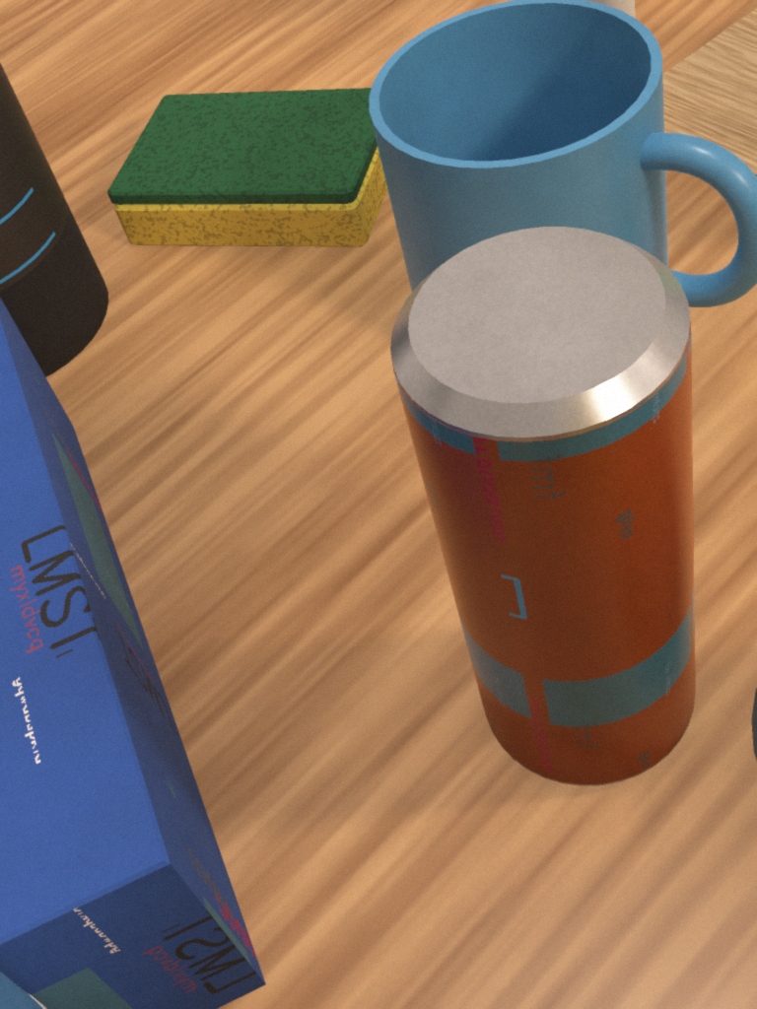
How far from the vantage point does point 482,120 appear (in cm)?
40.8

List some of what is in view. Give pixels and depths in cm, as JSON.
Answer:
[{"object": "can", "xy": [562, 490], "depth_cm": 21.5}]

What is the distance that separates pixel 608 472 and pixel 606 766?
104mm

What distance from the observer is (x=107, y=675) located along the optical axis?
26.7cm

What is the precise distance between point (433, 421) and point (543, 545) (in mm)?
33

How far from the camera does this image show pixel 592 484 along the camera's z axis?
0.706ft

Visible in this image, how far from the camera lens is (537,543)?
0.747 ft

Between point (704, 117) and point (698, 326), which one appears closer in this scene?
point (698, 326)

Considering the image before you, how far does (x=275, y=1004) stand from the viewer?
0.286 m

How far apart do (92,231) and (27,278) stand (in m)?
0.084

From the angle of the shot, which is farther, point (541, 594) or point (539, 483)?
point (541, 594)

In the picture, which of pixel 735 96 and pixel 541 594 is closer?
pixel 541 594

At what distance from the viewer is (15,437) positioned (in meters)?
0.321

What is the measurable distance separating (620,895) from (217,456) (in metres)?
0.189

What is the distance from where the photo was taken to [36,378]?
37.9 cm

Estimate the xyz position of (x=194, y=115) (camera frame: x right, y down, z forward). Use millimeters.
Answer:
(-71, -151, 484)

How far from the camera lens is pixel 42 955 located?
0.242 meters

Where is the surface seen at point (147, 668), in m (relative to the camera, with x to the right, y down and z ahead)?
(-0.061, 0.044, 0.331)
